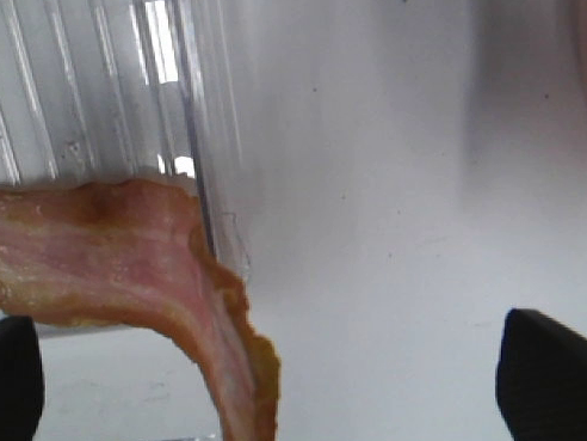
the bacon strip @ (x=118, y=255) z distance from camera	16.7 centimetres
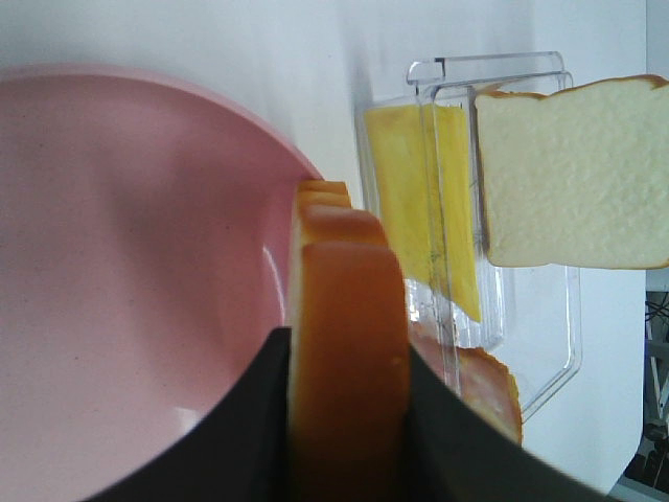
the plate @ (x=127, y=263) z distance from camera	18.0 centimetres
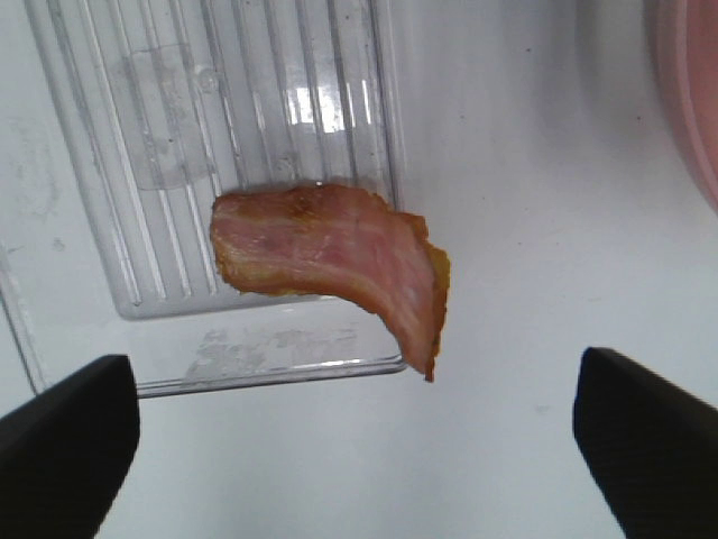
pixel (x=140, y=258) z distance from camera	22.9 centimetres
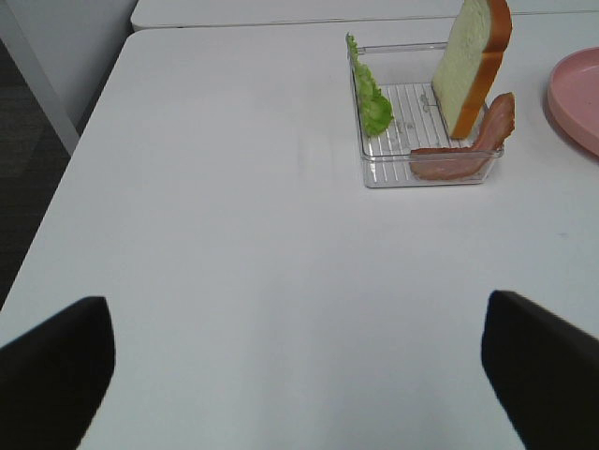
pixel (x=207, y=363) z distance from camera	36.3 centimetres
